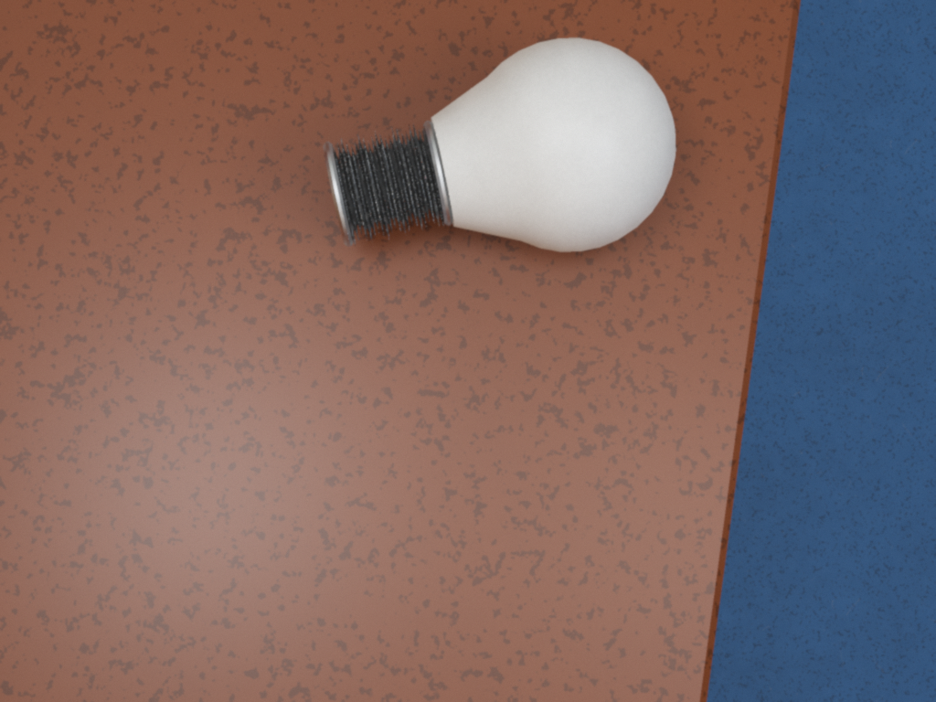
### Does the bulb located at 524,154 sit beyond the 60 centimetres mark from the camera? Return a boolean.
false

### I want to know how far the spot at 551,472 is from the bulb located at 524,154. Tell me briefly.
Approximately 8.3 centimetres.

### How much distance separates the camera from the spot at 451,196? Tell me briefly.
38.3 centimetres, roughly.

### Taking 60 centimetres as the threshold, is the spot at 94,373 beyond it from the camera? Return a boolean.
false

### What is the depth value of the spot at 551,472? Tell me briefly.
Close to 41.2 centimetres.

### Distance of the spot at 492,224 from the lens? Tell me briefly.
Roughly 38.7 centimetres.

### What's the distance to the spot at 557,208 from the camera position? Tell me briefly.
Roughly 37.7 centimetres from the viewpoint.

